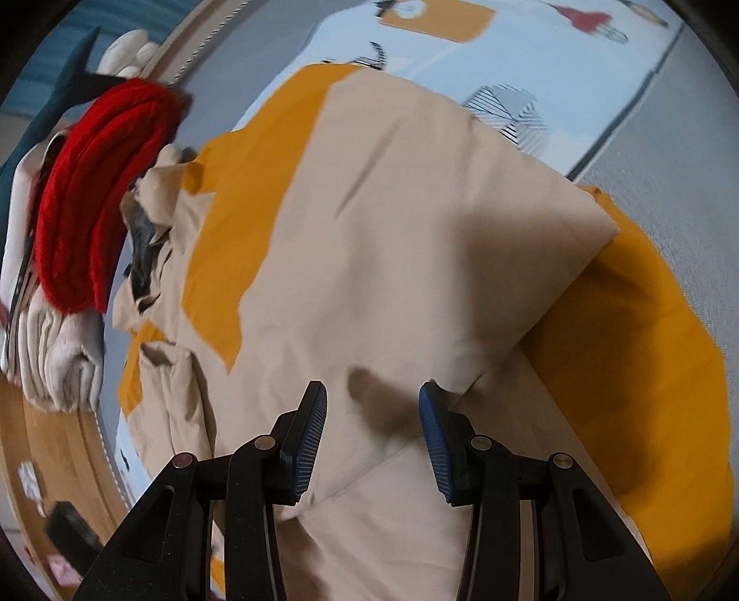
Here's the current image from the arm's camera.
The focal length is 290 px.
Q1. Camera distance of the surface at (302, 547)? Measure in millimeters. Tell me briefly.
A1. In this image, the depth of the surface at (302, 547) is roughly 162mm.

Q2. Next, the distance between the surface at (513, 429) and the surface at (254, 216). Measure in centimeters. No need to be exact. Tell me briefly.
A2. The estimated distance from the surface at (254, 216) to the surface at (513, 429) is 19cm.

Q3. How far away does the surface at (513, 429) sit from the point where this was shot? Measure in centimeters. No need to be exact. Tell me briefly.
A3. The surface at (513, 429) is at a depth of 11cm.

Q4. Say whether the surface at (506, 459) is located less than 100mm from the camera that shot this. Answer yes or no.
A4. yes

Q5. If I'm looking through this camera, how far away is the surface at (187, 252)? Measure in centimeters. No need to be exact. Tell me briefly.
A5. In camera coordinates, the surface at (187, 252) has a depth of 23cm.

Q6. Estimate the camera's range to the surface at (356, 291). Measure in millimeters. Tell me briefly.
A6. From the lens, the surface at (356, 291) is about 133mm away.

